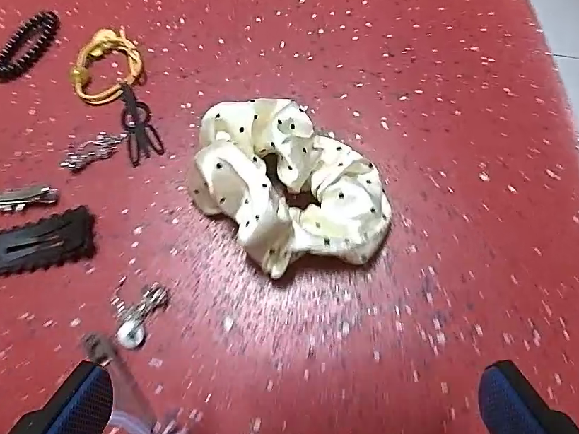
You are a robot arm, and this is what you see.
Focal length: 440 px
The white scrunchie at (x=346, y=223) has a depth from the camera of 196 millimeters.
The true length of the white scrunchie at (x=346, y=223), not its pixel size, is 101 millimeters.
